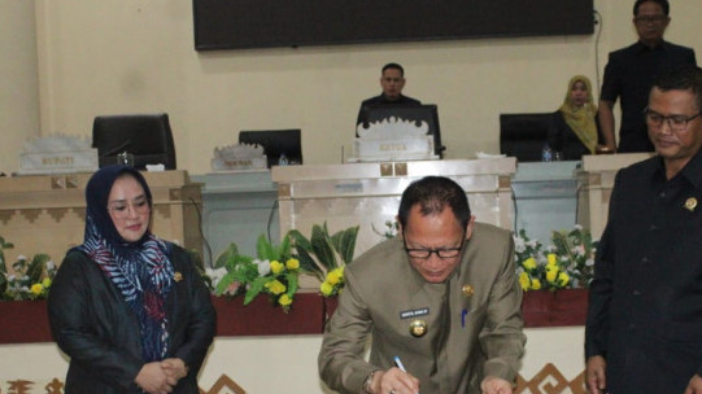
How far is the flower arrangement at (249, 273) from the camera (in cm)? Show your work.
Endpoints: (208, 271), (301, 271)
Actual size ≈ 35.8 cm
Apparent size = 301 - 208 = 93 px
Focal length ≈ 1060 px
Depth = focal length · actual size / apparent size = 1060 · 35.8 / 93 = 408.0 cm
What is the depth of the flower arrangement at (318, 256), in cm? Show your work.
Endpoints: (324, 223), (325, 297)
Actual size ≈ 29.1 cm
Apparent size = √((325 - 324)² + (297 - 223)²) = 74 px
Depth = focal length · actual size / apparent size = 1060 · 29.1 / 74 = 416.8 cm
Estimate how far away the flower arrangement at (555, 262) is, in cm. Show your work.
Endpoints: (516, 258), (594, 258)
Actual size ≈ 30.9 cm
Apparent size = 594 - 516 = 78 px
Depth = focal length · actual size / apparent size = 1060 · 30.9 / 78 = 419.9 cm
